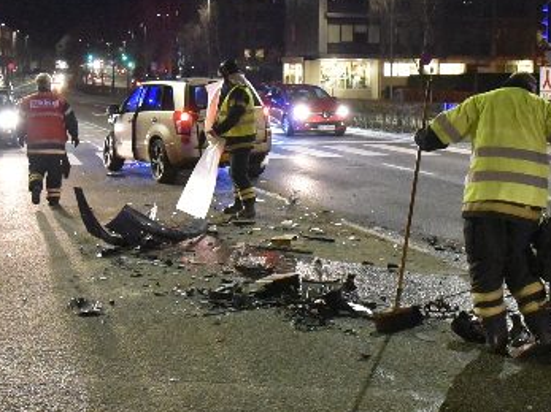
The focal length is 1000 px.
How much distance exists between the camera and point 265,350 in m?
6.51

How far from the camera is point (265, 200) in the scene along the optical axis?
14350 mm

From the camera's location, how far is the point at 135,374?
236 inches

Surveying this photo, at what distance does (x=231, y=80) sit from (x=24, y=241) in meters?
3.39

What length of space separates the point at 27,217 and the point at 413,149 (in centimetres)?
1422

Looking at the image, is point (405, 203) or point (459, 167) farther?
point (459, 167)

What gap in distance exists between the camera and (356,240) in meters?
10.8

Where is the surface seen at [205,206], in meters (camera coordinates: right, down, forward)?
(-0.82, 0.01, 11.83)

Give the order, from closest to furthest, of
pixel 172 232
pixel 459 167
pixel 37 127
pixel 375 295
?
pixel 375 295 < pixel 172 232 < pixel 37 127 < pixel 459 167

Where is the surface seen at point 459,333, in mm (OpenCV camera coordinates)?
(1235, 855, 6699)

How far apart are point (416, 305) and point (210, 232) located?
422cm

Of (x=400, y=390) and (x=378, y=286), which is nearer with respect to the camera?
(x=400, y=390)

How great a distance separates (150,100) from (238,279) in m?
8.95

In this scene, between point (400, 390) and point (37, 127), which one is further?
point (37, 127)

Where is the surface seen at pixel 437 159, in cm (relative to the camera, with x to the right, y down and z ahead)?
(354, -102, 2171)

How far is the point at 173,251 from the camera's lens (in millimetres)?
10209

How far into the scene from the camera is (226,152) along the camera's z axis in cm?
1304

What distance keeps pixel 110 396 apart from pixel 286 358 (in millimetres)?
1222

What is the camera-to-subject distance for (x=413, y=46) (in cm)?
7080

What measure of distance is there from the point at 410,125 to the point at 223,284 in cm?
2536

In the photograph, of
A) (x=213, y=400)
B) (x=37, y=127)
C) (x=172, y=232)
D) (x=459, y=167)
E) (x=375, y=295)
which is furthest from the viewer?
(x=459, y=167)

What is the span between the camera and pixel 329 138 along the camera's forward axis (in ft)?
97.5

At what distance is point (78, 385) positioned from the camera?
5795mm
